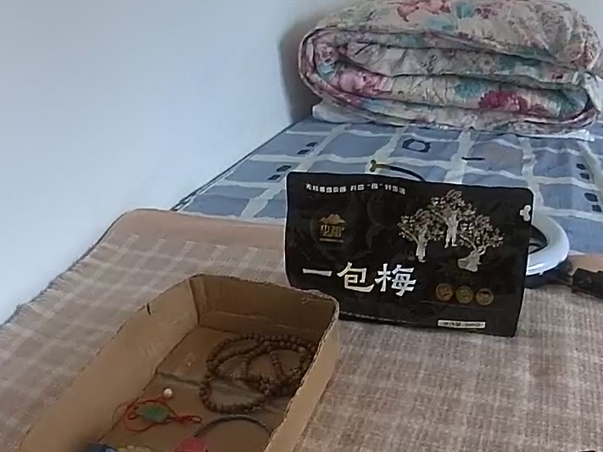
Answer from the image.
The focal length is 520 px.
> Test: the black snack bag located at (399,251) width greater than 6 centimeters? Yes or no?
yes
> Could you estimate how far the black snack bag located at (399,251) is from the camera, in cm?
That's 50.1 centimeters.
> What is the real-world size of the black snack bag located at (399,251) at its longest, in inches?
It measures roughly 9.3 inches.
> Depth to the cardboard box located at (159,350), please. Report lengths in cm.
It's roughly 48.2 centimeters from the lens.
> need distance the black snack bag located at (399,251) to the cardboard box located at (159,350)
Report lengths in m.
I'd say 0.251 meters.
